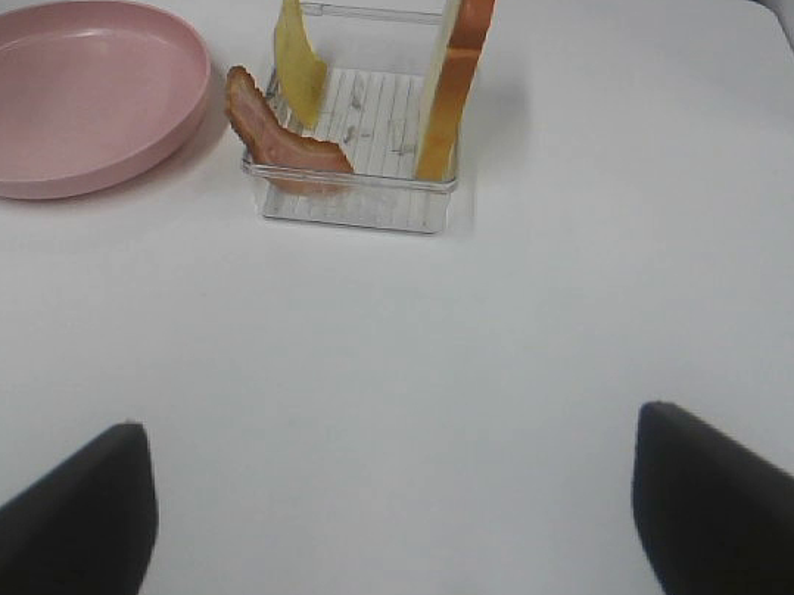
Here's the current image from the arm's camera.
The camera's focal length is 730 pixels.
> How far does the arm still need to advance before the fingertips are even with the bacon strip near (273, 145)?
around 14.4in
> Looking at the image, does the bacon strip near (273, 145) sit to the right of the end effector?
no
